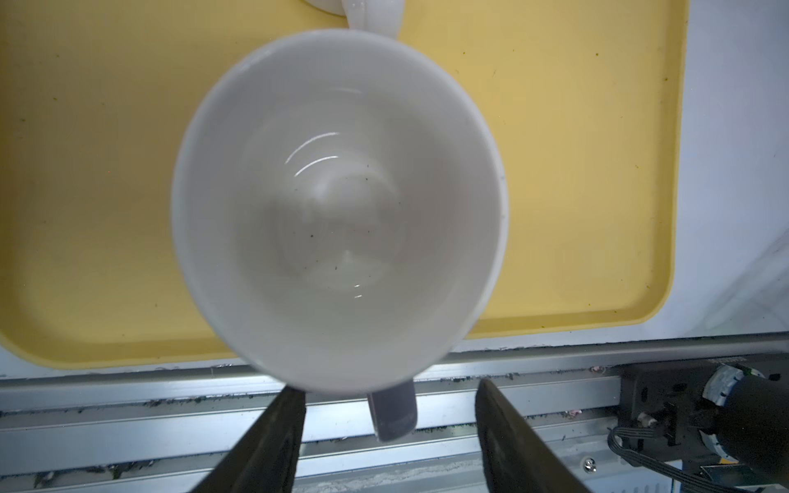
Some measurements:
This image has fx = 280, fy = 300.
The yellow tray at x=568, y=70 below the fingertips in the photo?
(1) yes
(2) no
2
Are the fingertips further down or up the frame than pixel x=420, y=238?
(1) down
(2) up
1
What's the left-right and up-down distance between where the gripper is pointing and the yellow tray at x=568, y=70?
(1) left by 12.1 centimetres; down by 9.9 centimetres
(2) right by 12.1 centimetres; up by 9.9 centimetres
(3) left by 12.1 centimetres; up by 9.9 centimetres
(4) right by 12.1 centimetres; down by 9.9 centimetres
2
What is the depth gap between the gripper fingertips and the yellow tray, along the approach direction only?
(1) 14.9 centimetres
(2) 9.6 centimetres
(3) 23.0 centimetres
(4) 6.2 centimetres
1
